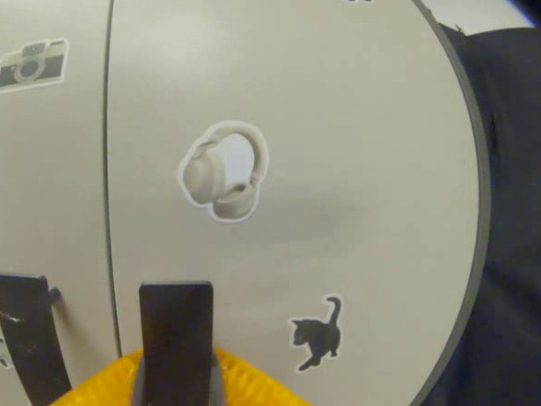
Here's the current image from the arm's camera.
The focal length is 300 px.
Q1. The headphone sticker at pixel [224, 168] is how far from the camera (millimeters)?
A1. 135

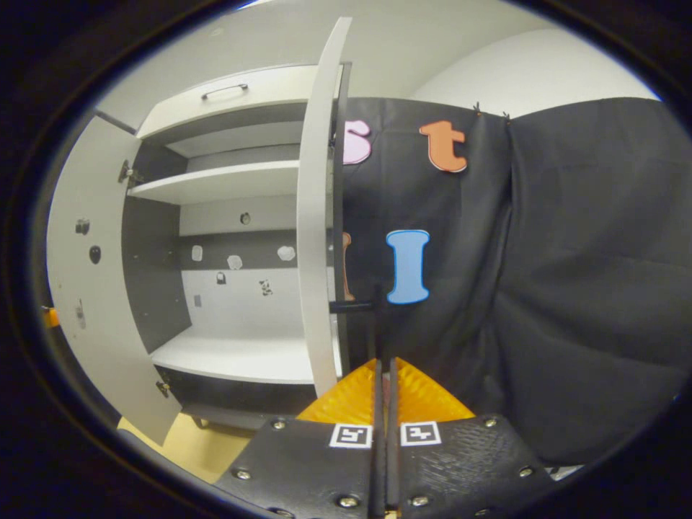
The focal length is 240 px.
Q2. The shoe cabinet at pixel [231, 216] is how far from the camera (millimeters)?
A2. 435

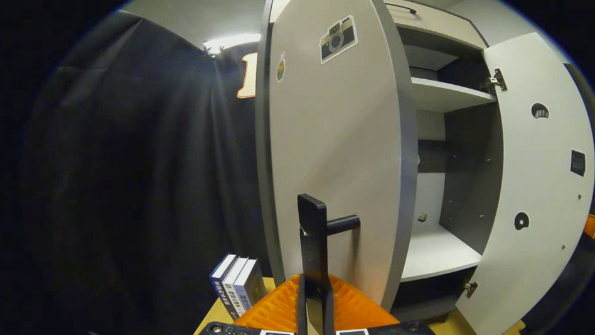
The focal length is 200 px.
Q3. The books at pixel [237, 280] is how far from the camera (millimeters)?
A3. 163

